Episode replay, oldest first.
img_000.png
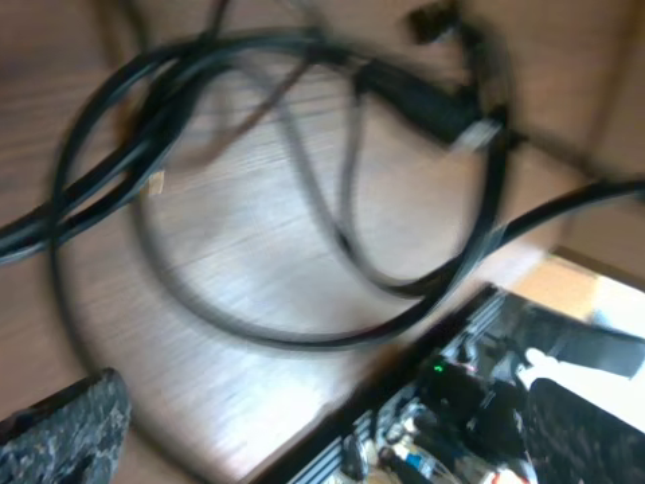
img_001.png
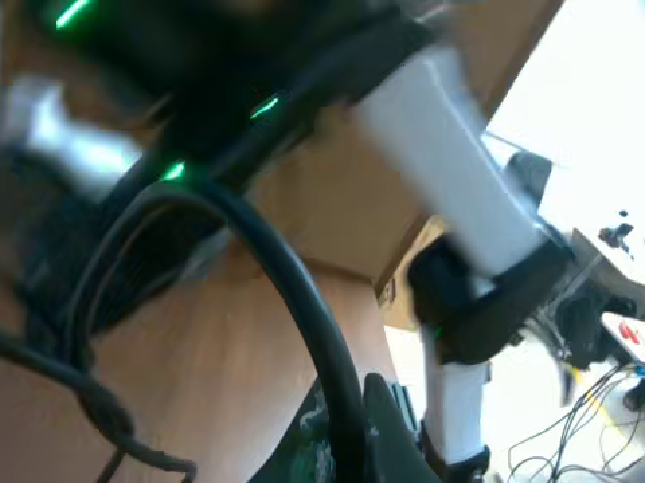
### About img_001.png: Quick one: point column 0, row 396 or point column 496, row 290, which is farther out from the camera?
point column 0, row 396

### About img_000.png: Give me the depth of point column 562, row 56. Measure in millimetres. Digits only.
505

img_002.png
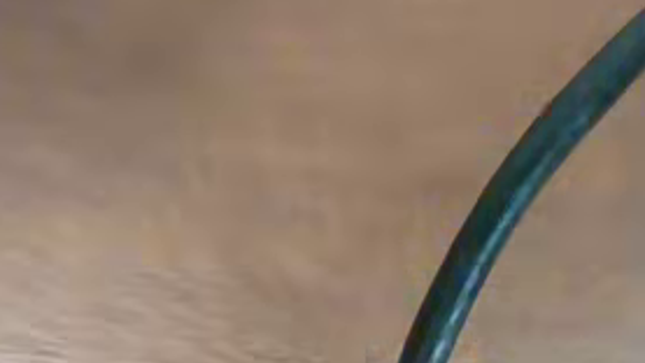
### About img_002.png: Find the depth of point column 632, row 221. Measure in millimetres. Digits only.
161

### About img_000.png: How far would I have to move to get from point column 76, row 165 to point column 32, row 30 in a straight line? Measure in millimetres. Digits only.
52

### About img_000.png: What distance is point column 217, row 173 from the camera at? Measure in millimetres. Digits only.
238

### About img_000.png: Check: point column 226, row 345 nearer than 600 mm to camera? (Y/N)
Y

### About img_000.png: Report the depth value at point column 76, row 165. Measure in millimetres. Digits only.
188

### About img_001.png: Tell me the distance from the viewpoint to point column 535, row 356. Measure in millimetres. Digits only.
2746

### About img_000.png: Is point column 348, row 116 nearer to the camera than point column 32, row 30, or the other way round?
point column 32, row 30

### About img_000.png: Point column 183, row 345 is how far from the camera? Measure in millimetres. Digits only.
270

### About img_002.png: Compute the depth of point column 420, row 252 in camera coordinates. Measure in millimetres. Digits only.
165

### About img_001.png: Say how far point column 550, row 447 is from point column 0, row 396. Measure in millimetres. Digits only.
2347

